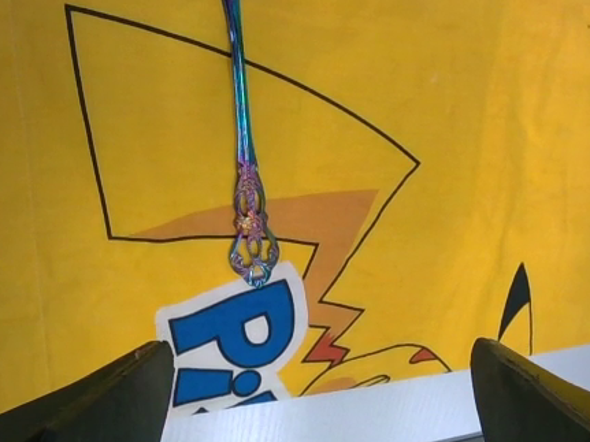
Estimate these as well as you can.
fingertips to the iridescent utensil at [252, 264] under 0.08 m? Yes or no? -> no
